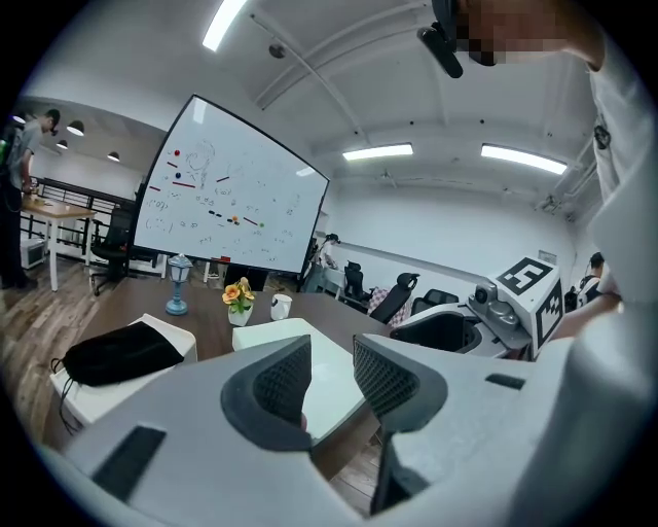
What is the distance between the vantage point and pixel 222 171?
714 millimetres

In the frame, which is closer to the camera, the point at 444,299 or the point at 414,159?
the point at 444,299

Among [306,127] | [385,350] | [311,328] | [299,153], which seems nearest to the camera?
[385,350]

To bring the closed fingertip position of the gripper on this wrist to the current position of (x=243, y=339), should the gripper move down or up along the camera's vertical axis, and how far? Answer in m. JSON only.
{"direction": "down", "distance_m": 0.135}

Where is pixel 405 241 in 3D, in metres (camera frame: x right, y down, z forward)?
(1.565, -0.405, 3.100)

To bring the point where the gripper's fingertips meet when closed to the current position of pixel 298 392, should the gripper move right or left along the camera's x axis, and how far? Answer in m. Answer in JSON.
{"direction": "left", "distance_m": 0.029}

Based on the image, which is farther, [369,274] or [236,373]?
[369,274]

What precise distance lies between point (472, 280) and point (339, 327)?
9.889 feet

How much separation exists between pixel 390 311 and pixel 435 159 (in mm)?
2936

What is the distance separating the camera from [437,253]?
2.697 meters

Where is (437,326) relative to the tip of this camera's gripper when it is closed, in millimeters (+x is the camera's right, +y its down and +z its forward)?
(129, 33, 60)

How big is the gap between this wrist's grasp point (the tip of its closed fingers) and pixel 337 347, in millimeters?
365

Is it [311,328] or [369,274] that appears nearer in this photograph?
[311,328]

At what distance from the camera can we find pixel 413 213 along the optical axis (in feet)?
9.928

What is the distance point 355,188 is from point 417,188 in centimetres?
163.5

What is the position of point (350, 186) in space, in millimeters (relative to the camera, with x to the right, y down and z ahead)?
(508, -2052, 4068)

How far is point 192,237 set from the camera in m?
0.692

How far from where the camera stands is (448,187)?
2575 mm

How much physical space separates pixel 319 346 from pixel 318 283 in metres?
3.042

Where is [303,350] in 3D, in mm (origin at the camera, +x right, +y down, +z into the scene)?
(-18, 59, 93)

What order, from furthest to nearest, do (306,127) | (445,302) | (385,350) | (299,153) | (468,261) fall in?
(299,153) > (306,127) > (468,261) > (445,302) > (385,350)

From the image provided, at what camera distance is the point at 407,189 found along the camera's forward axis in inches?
123.30

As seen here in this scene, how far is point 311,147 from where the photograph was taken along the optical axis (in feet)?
10.488

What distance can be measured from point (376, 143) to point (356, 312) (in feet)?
9.839

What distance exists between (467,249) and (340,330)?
3054 millimetres

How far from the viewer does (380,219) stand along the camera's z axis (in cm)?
347.2

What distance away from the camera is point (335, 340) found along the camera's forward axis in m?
0.559
